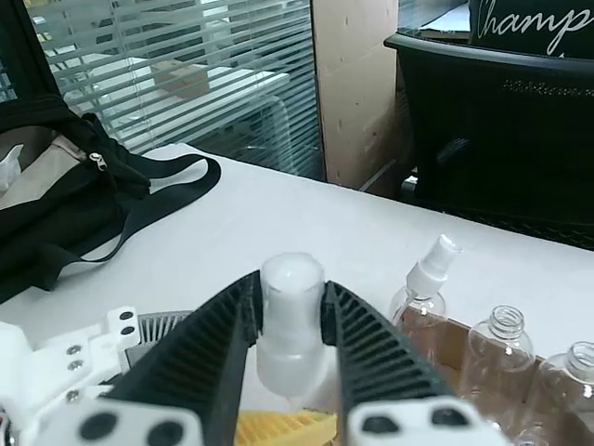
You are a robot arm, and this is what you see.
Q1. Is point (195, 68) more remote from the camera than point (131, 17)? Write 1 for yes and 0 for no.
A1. 1

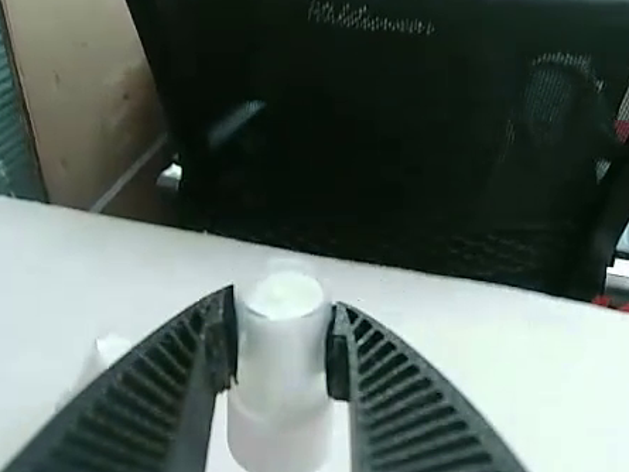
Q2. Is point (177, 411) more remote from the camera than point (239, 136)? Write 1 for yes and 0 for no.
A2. 0

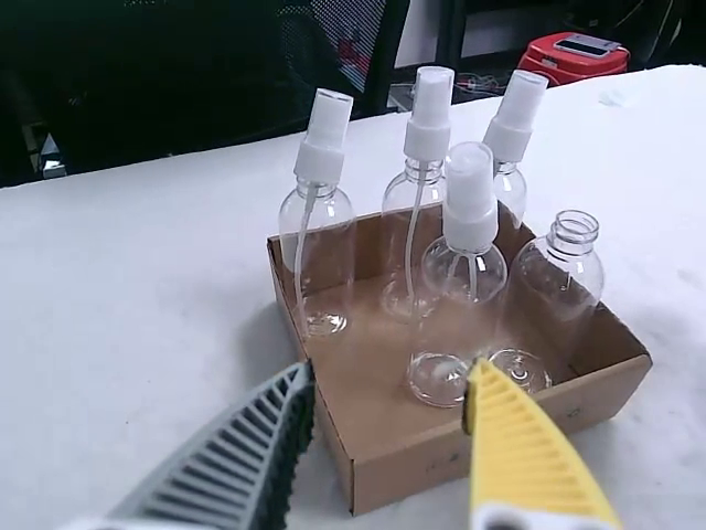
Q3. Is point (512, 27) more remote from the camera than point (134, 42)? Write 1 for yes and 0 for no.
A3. 1

